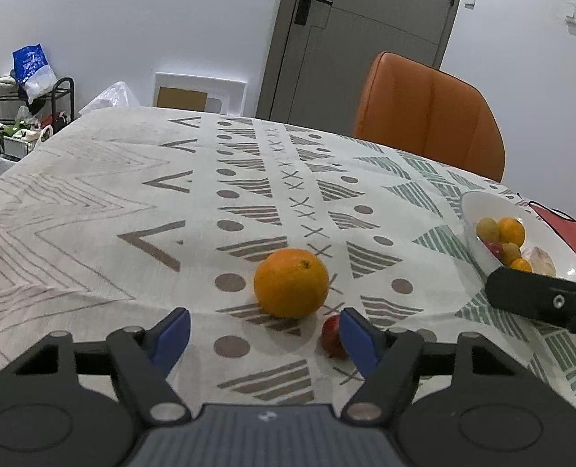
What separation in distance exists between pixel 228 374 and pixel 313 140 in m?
0.353

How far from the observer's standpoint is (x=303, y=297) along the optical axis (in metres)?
0.172

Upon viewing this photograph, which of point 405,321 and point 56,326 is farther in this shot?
point 405,321

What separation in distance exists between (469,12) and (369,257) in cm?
168.8

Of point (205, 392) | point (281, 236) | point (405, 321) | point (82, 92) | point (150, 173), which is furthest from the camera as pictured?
point (82, 92)

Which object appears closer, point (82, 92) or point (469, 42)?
point (469, 42)

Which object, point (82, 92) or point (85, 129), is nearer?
point (85, 129)

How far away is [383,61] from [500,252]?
549mm

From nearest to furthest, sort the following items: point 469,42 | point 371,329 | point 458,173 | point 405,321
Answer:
point 371,329, point 405,321, point 458,173, point 469,42

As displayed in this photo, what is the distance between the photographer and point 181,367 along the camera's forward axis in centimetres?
14.4

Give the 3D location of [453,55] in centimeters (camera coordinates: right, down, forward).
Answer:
(85.1, -89.4, 137.4)

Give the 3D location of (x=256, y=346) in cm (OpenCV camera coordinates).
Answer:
(-1.6, 5.9, 16.6)

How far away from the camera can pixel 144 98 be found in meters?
1.473

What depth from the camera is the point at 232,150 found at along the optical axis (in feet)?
1.154

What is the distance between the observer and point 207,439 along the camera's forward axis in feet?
0.165

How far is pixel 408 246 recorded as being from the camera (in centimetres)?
27.3

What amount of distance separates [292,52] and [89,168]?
143.5cm

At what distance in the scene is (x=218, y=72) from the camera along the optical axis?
145.7 cm

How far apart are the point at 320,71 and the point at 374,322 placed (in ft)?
5.098

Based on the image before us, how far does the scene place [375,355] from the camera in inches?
4.01

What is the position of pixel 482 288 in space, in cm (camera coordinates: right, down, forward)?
(16.6, 4.7, 24.8)

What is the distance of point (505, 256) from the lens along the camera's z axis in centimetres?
27.8

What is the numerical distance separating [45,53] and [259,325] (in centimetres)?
189.8
